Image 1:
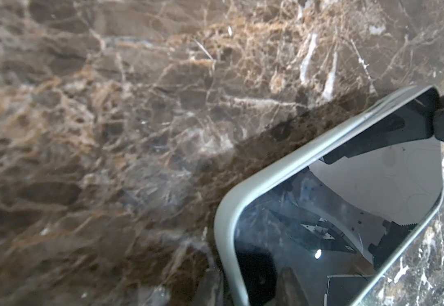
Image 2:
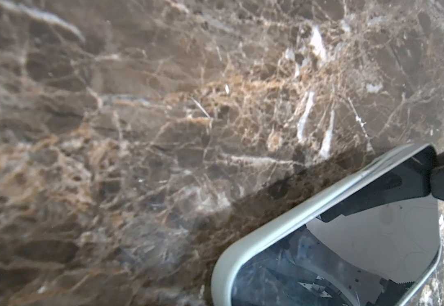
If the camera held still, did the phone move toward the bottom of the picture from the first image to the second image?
Yes
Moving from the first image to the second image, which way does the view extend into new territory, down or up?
Up
